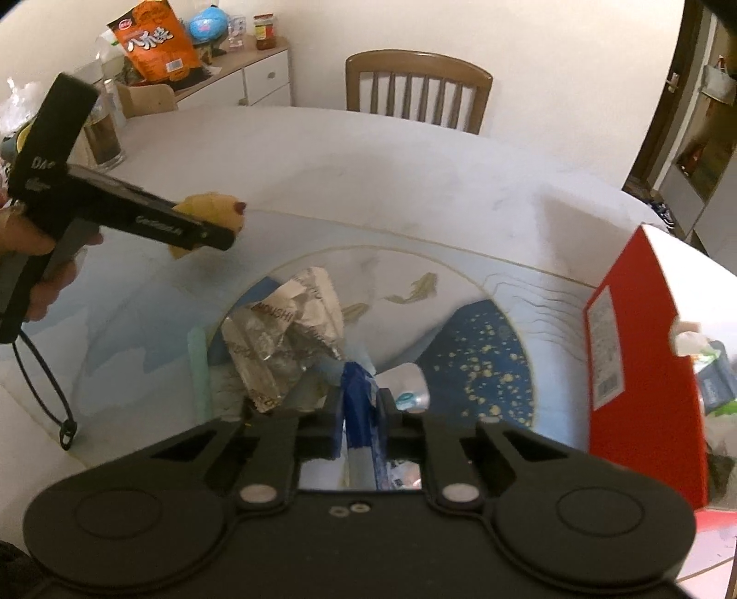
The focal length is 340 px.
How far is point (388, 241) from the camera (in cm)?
31.8
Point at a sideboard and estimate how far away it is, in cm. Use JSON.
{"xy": [221, 79], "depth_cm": 68.0}
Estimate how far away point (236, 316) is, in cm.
23.3
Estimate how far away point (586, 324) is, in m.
0.26
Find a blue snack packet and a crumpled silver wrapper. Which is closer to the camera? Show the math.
Blue snack packet: at (358, 408), depth ≈ 13.1 cm
Crumpled silver wrapper: at (286, 332), depth ≈ 20.4 cm
Compare the depths: 13.1 < 20.4
Answer: blue snack packet
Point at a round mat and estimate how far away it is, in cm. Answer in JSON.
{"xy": [479, 364], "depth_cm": 24.2}
